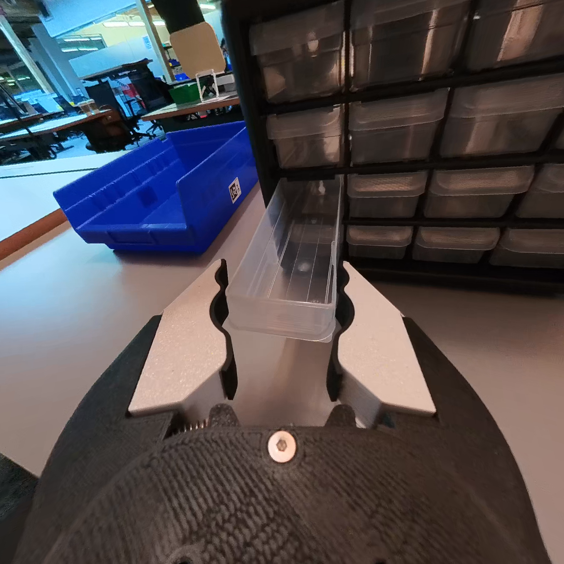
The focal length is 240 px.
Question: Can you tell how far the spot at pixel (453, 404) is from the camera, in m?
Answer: 0.061 m

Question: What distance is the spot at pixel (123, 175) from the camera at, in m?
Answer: 0.416 m

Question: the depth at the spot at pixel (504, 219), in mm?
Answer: 178 mm

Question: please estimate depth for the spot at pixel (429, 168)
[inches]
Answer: 6.6 in

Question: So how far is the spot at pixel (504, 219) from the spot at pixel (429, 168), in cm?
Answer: 7.1 cm

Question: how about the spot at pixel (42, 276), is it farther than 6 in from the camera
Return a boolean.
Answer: True

